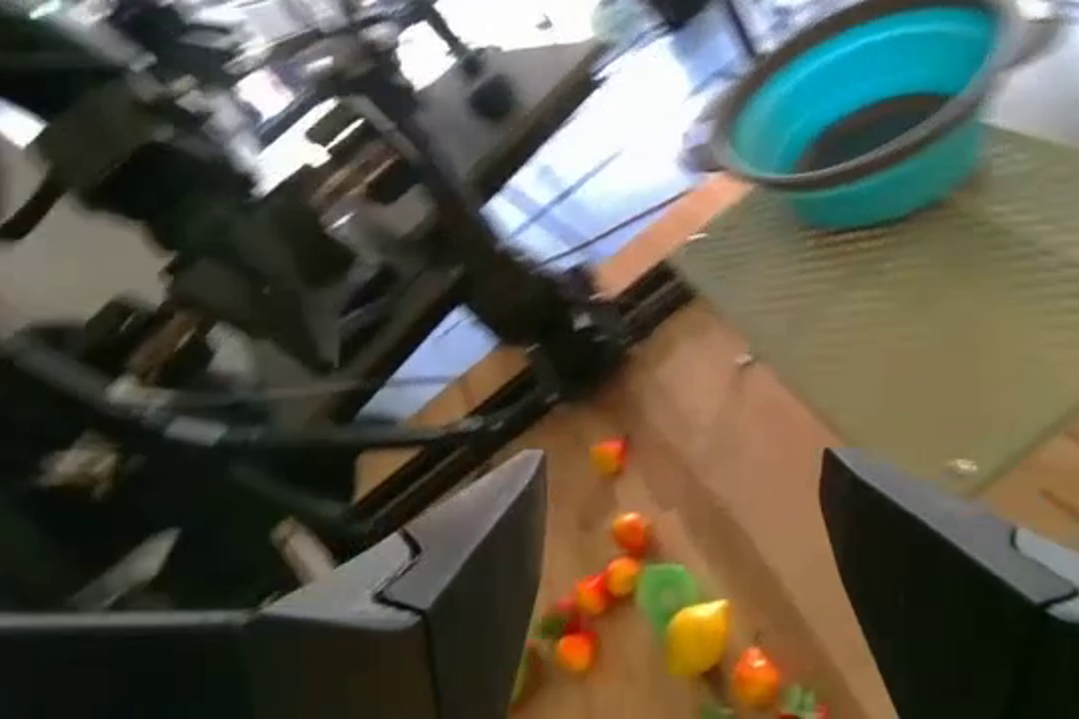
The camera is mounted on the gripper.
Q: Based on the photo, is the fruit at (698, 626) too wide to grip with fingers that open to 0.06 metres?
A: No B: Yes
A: A
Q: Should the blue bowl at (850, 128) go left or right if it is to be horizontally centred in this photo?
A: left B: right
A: A
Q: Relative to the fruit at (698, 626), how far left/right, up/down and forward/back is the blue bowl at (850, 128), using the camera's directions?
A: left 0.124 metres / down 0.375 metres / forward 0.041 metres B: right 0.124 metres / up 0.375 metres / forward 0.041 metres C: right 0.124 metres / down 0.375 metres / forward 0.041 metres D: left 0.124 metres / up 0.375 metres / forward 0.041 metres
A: B
